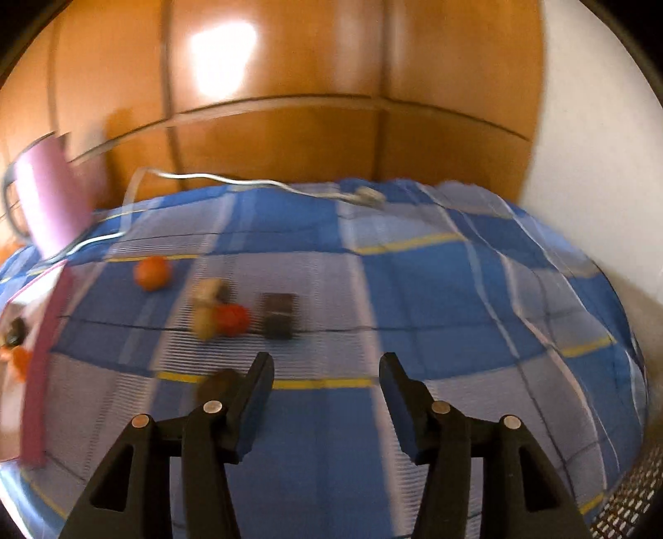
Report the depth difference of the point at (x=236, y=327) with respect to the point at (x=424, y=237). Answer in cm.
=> -7.7
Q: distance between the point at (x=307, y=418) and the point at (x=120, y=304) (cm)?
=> 22.5
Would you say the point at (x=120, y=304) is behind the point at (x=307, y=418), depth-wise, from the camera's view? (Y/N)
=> Y
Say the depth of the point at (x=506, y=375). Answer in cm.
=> 15.9
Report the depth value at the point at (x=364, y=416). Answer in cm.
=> 14.4
